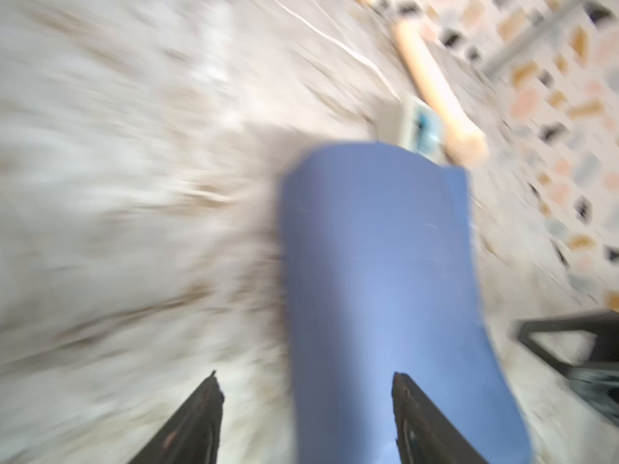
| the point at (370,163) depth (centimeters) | 17 |
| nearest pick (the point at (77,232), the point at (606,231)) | point at (77,232) |
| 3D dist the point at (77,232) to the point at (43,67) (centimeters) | 11 |
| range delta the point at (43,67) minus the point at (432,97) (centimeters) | -24 |
